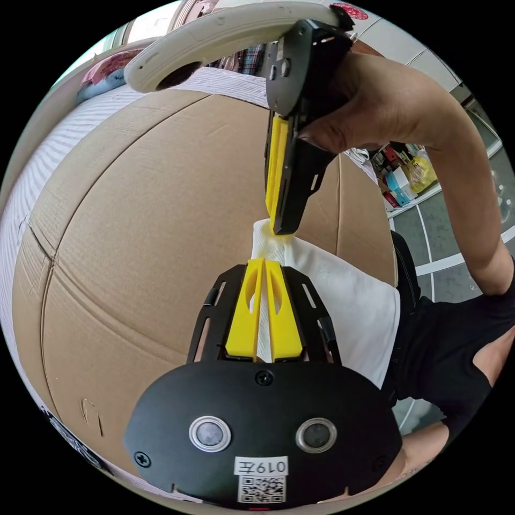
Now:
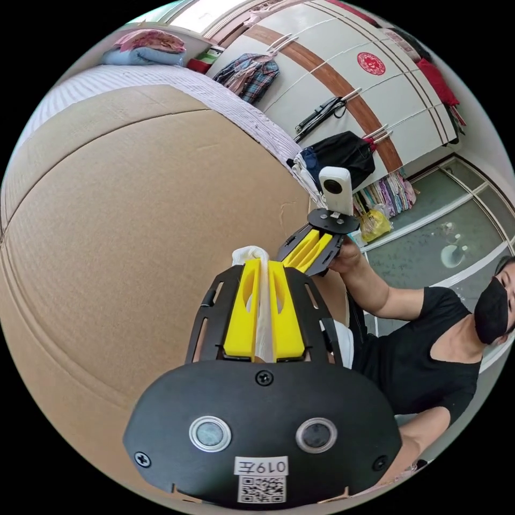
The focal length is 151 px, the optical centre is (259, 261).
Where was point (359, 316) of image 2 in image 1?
[411, 274]
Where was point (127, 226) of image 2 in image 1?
[162, 216]
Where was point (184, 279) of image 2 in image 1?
[216, 248]
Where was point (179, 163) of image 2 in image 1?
[195, 153]
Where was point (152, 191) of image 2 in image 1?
[176, 184]
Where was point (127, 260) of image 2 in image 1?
[168, 242]
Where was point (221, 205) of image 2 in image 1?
[242, 178]
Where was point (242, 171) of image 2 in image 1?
[257, 142]
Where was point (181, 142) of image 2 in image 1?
[191, 135]
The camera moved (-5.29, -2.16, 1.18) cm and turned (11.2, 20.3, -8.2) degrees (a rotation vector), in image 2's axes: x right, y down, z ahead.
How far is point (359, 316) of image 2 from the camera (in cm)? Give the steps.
Match in image 1: (411, 274)
Lens distortion: too large to triangulate
Depth by eye ≈ 69.9 cm
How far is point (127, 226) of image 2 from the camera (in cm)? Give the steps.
Match in image 1: (162, 216)
Lens distortion: too large to triangulate
Depth by eye ≈ 18.7 cm
